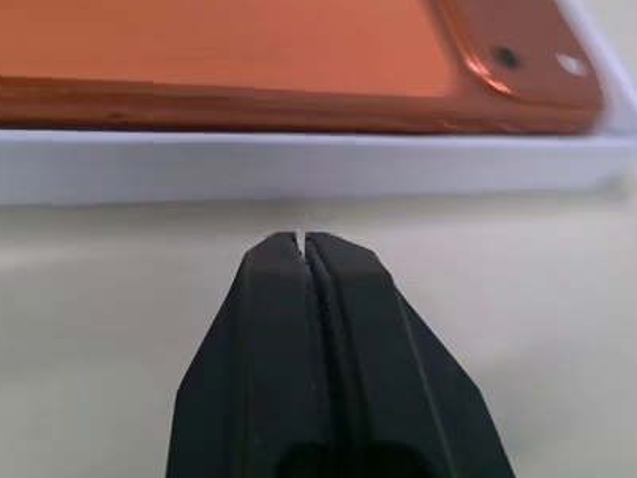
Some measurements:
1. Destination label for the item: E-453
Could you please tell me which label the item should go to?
The item should go to the label E-453.
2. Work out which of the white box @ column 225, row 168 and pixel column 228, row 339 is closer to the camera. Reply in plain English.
Pixel column 228, row 339 is closer.
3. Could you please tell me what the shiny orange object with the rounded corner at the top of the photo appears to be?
It looks like the back of a smartphone, with a raised camera area at one corner.
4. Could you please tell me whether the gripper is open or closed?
It looks closed.
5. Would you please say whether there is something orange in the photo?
Yes, there is.
